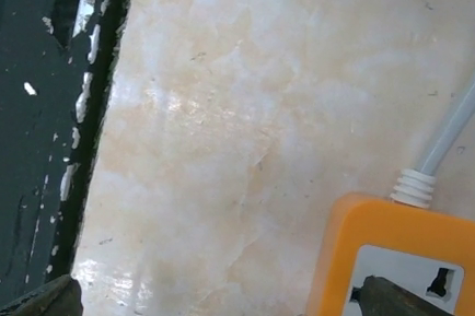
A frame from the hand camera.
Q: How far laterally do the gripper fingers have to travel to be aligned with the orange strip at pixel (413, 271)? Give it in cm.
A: 5.8 right
